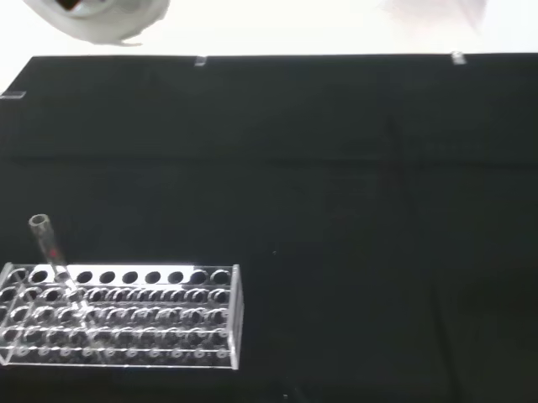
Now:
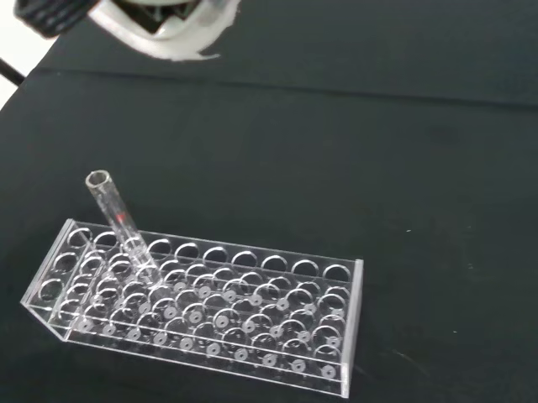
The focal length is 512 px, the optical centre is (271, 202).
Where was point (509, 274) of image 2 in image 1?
[342, 273]
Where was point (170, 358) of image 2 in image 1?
[97, 364]
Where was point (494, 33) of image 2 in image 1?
[326, 115]
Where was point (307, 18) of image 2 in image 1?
[188, 108]
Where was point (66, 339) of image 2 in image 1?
[7, 363]
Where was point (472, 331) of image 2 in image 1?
[319, 313]
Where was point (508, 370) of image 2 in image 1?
[344, 334]
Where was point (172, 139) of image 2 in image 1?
[84, 204]
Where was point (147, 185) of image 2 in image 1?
[65, 240]
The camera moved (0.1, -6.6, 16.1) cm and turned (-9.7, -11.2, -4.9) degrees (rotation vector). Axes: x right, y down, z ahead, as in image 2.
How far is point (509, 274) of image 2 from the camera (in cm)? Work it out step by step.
In image 1: (342, 273)
Lens distortion: small
With the camera's turn undone = (342, 273) rotated by (9.7, 11.2, 4.9) degrees = (444, 197)
Parallax in y = 197 - 274 = -77 px
Pixels from centre = 197 - 202 = -5 px
Depth = (focal length × move down - pixels from centre × move ahead) / parallax = (512 × (-6.6) - (-5) × 16.1) / (-77) = (-3379.2 - (-80.5)) / (-77) = -3298.7 / (-77) = 42.8 cm
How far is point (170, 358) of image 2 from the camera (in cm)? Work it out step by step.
In image 1: (97, 364)
Lens distortion: small
With the camera's turn undone = (97, 364) rotated by (9.7, 11.2, 4.9) degrees = (199, 257)
Parallax in y = 257 - 358 = -101 px
Pixels from centre = 257 - 202 = 55 px
Depth = (focal length × move down - pixels from centre × move ahead) / parallax = (512 × (-6.6) - 55 × 16.1) / (-101) = (-3379.2 - 885.5) / (-101) = -4264.7 / (-101) = 42.2 cm
